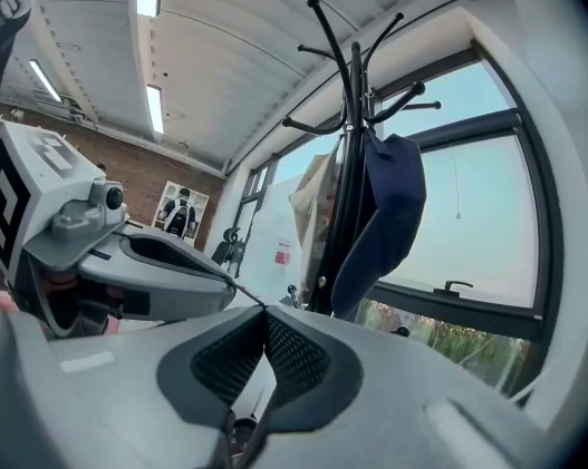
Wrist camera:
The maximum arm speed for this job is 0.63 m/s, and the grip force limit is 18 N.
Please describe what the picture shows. The picture shows a wide-angle indoor view with gripper fingers in the foreground, another robotic gripper on the left, a black coat rack holding a dark blue item and a beige item beside large windows, and a person in the background near a brick wall.
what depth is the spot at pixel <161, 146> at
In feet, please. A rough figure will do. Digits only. 9
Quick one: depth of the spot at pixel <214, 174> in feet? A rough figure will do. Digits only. 11
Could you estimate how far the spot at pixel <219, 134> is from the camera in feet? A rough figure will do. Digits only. 8
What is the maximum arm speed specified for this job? 0.63 m/s
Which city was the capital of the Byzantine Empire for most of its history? Constantinople was the capital of the Byzantine Empire for most of its history.
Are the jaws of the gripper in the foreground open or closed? Closed at the tips
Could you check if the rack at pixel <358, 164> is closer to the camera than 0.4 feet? no
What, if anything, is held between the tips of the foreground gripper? Nothing visible
